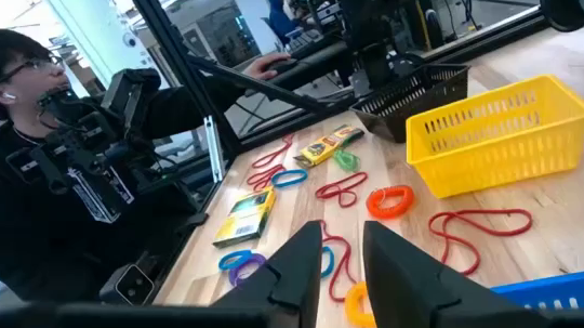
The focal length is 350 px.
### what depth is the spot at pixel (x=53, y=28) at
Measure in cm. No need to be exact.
About 404 cm from the camera.

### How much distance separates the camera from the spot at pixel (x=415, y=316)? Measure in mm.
The camera is 64 mm from the spot at pixel (x=415, y=316).

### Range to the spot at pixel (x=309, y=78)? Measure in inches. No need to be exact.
The spot at pixel (x=309, y=78) sits about 43 in away.

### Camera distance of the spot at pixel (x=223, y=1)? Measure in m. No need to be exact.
Approximately 4.77 m.

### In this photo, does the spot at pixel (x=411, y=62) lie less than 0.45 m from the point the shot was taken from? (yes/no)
no

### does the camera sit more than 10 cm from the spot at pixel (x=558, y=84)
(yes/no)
yes

